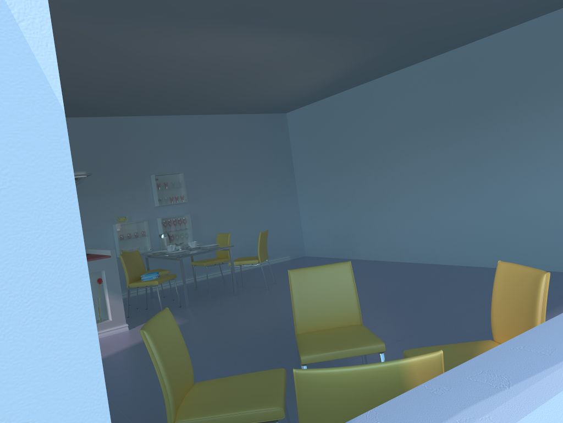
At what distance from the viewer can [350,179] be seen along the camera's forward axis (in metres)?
7.22

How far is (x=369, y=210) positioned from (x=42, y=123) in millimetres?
6730

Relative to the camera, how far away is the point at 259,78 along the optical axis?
18.8 feet

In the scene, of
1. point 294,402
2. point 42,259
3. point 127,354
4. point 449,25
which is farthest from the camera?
point 449,25

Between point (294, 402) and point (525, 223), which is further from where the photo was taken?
point (525, 223)

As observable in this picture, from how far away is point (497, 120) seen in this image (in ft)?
17.0

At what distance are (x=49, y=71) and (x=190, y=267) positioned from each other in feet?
23.2

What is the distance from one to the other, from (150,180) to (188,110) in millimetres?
1140

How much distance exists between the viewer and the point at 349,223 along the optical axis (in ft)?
24.2

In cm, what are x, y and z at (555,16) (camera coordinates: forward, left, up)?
(469, -264, 188)

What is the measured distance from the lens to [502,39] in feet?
16.9

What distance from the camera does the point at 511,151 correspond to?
505 centimetres

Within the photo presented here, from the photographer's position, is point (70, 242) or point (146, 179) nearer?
point (70, 242)

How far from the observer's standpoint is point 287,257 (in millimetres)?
8275

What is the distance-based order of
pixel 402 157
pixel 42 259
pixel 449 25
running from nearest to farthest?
pixel 42 259 → pixel 449 25 → pixel 402 157

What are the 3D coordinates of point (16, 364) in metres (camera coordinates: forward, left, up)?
(0.37, 0.20, -0.11)

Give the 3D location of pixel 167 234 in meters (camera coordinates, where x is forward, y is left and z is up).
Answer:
(6.48, 1.51, -0.30)

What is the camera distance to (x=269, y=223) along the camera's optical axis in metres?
8.11

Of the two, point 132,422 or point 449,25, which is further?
point 449,25

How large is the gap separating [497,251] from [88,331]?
551 cm

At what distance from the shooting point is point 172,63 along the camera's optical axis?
4.70m

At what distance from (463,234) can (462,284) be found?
1.03 meters

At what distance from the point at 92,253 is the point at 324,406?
4723 mm
